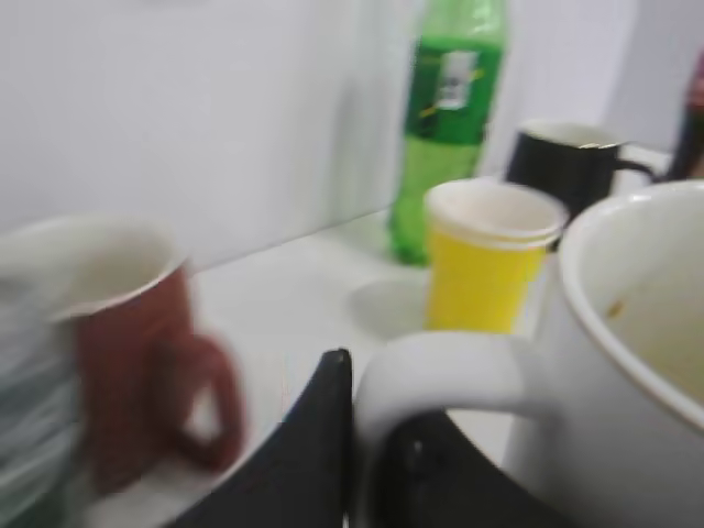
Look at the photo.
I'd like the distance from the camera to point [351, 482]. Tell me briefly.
The camera sees point [351, 482] at a depth of 86mm.
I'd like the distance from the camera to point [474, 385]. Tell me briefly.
The camera sees point [474, 385] at a depth of 74mm.
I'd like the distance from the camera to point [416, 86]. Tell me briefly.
The camera sees point [416, 86] at a depth of 340mm.
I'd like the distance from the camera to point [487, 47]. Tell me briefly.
The camera sees point [487, 47] at a depth of 325mm.
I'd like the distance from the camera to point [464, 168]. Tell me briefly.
The camera sees point [464, 168] at a depth of 359mm.
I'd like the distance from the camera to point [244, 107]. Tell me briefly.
The camera sees point [244, 107] at a depth of 346mm.
